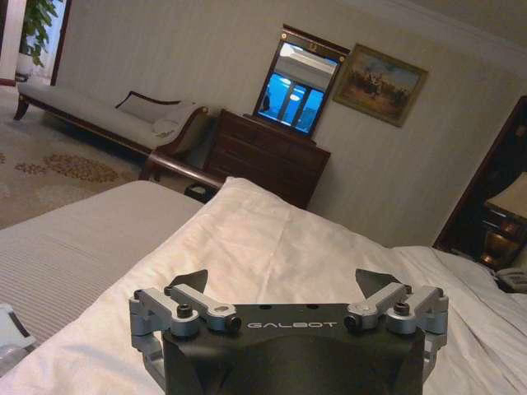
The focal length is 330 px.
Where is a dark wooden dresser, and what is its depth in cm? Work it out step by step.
Pixel: (251, 150)
Edge pixels: (215, 139), (319, 178)
Apparent span = √((319 - 215)² + (178 - 139)²) = 111 px
Physical span ≈ 110.7 cm
Depth = focal length · physical span / apparent span = 330 · 110.7 / 111 = 329.1 cm
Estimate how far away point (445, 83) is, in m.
3.352
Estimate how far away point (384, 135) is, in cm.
353.9
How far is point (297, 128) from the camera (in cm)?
359.2
